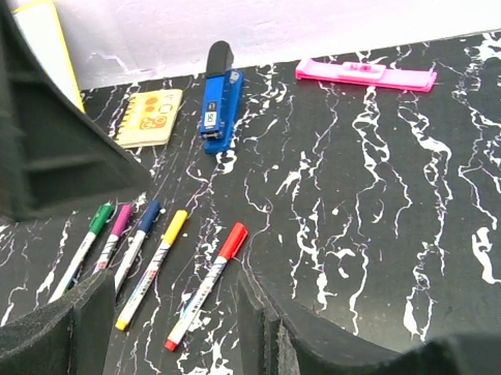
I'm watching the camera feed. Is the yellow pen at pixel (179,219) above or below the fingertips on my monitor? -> Above
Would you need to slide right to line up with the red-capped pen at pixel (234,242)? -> Yes
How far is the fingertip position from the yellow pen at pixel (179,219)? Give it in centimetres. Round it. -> 29 centimeters
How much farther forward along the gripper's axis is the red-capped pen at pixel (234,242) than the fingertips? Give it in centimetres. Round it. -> 16 centimeters
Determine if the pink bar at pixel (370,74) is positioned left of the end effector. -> No
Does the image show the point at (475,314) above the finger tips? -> No
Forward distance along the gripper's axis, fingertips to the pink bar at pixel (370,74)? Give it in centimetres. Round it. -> 36 centimeters
